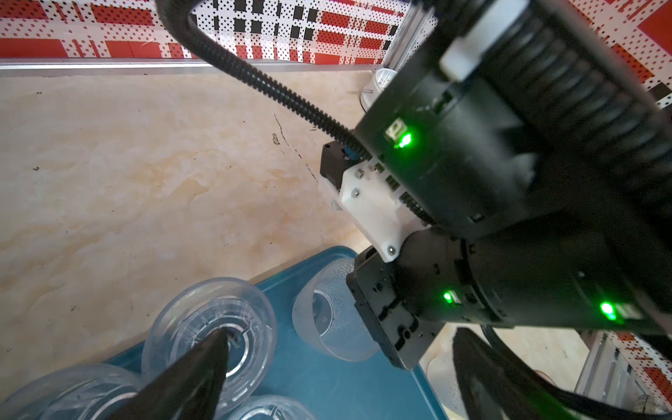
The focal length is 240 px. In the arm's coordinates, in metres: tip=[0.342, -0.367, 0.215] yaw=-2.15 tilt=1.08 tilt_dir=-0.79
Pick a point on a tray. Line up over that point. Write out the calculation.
Tray: pixel (367, 390)
Where the gripper would land: (272, 359)
Offset right in the picture ≈ 0.113 m
Offset up in the picture ≈ -0.028 m
Picture right, in the arm's axes = (cos(yaw), sin(yaw)) = (cos(-2.15), sin(-2.15)) = (-0.547, -0.837)
Picture up, in the arm's axes = (-sin(yaw), cos(yaw)) = (0.837, -0.547)
Move = offset right · picture right + offset up · picture up = 0.113 · (-0.547, -0.837) + (-0.028) · (0.837, -0.547) = (-0.085, -0.079) m
Target = tip + move = (0.342, -0.367) + (-0.085, -0.079) = (0.257, -0.446) m
Length of the move = √((-0.085)² + (-0.079)²) = 0.116 m
Lined up to begin with (within 0.02 m)? 0.116 ≥ 0.02, so no
